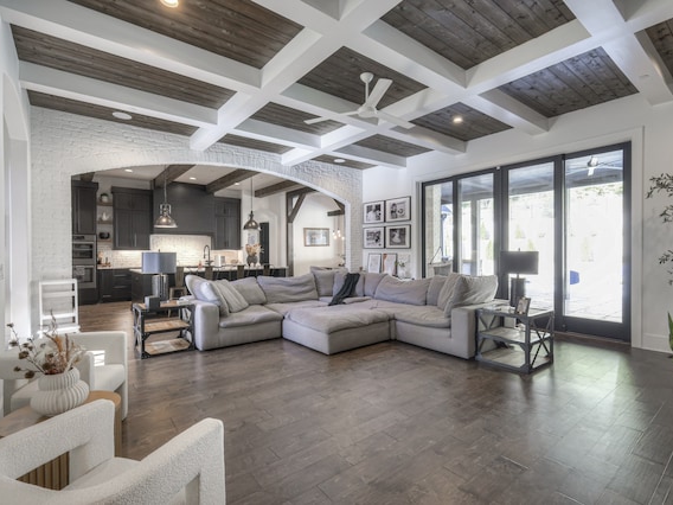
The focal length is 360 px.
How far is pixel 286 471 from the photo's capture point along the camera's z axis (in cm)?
205

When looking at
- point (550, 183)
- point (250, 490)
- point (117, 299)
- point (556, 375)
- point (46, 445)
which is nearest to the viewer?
point (46, 445)

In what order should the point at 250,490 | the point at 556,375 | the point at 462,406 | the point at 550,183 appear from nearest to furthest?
the point at 250,490 < the point at 462,406 < the point at 556,375 < the point at 550,183

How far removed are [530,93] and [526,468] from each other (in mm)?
4131

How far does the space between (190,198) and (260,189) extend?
1938 mm

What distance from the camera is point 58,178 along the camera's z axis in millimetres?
4603

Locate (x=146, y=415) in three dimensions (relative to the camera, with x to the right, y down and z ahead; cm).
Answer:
(-145, 124, 274)

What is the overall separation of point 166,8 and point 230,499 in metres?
3.32

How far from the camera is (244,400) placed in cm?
301

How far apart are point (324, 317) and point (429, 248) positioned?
3384mm

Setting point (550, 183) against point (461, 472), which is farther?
point (550, 183)

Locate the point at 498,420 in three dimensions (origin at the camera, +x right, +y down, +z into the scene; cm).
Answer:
(118, 122, 260)

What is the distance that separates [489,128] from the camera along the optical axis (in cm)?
559

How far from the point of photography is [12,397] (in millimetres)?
1972

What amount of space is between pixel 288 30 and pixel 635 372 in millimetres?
4604

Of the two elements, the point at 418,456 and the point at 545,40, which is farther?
the point at 545,40

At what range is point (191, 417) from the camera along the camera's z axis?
2.72 metres

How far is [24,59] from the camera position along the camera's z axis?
3.50 meters

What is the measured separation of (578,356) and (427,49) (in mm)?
3737

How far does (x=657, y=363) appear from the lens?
380cm

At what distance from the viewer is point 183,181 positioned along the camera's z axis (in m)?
9.59

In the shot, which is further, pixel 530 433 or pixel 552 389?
pixel 552 389

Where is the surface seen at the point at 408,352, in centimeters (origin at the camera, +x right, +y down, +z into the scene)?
(87, 121, 432)
